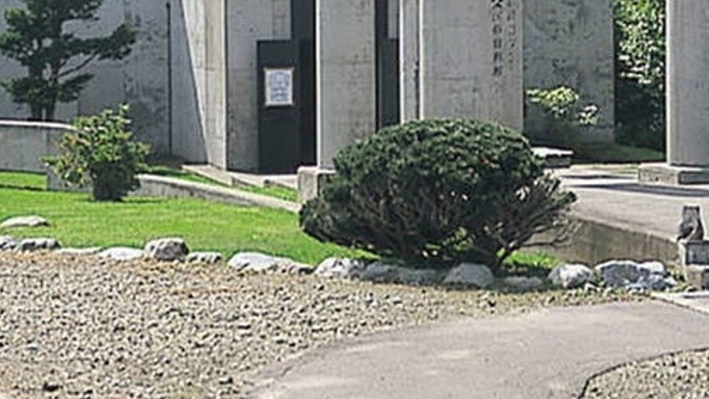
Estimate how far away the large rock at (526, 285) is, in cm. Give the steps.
Endpoints: (501, 284), (544, 284)
Real size: about 39.3 cm
Size in the image = 544 - 501 = 43 px
Focal length: about 1890 px
Distance = focal length * real size / size in the image = 1890 * 39.3 / 43 = 1727.4 cm
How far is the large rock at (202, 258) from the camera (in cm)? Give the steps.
Endpoints: (186, 258), (222, 258)
Real size: about 36.8 cm
Size in the image = 222 - 186 = 36 px
Distance = focal length * real size / size in the image = 1890 * 36.8 / 36 = 1932.0 cm
